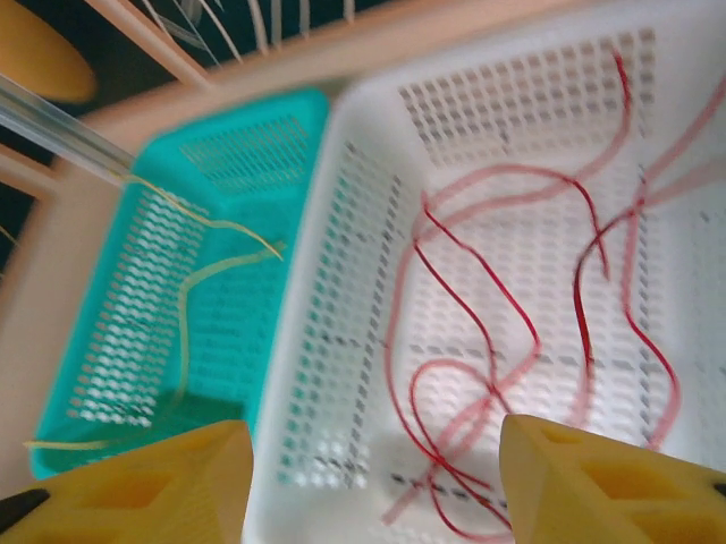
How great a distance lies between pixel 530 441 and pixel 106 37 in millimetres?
531

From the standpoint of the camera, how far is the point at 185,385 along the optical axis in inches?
18.58

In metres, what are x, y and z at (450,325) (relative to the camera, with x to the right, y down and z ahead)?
(0.068, 0.038, 0.348)

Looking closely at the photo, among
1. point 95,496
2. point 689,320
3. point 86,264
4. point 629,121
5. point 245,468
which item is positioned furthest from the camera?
point 86,264

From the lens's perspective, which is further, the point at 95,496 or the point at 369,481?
the point at 369,481

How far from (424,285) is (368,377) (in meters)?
0.09

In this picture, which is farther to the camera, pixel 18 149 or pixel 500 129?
pixel 18 149

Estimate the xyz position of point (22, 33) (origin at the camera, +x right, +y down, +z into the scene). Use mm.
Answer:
(-347, -248, 453)

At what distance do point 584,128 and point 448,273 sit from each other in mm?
146

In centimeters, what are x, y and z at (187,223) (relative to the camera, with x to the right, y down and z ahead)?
(-20.3, -6.2, 51.9)

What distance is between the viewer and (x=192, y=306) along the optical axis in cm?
50.9

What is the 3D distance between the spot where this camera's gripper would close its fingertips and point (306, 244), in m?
0.23

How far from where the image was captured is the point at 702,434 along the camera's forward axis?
24.2cm

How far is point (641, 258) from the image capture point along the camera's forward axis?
0.969 feet

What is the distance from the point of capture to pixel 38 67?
0.50 m

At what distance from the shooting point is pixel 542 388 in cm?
30.0

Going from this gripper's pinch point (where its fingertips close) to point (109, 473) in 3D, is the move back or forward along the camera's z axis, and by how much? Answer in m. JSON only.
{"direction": "back", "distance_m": 0.023}

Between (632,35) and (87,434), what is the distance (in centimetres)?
53.1

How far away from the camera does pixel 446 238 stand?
1.233 ft

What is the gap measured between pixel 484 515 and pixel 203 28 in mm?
458

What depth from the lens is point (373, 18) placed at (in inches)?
14.28

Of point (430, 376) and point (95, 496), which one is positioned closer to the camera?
point (95, 496)

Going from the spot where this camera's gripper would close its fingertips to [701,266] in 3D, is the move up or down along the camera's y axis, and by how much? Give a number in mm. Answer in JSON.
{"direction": "up", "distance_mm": 40}

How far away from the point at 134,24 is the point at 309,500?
440 millimetres

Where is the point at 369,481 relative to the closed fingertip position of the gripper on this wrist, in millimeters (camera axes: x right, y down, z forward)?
(3, 116, 236)

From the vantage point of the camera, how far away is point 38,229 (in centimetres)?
58.7

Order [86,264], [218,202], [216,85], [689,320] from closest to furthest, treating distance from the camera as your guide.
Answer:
[689,320] → [216,85] → [218,202] → [86,264]
